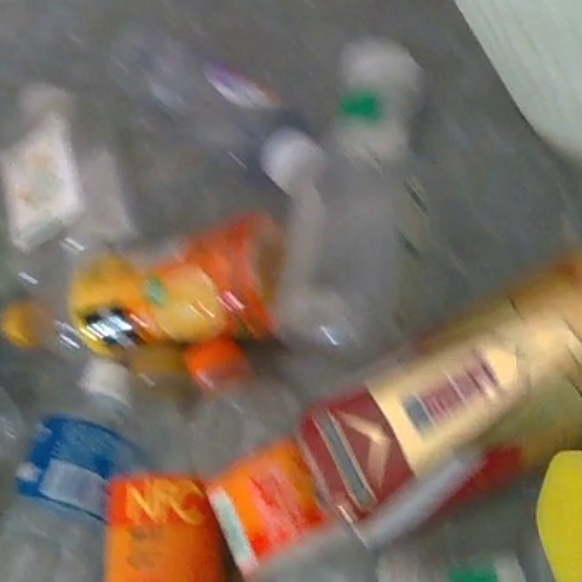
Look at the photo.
what's the in-plane offset to the orange-labelled bottle @ (160, 563) from the tool tip's line
Answer:
Left: 2.0 centimeters / down: 20.7 centimeters.
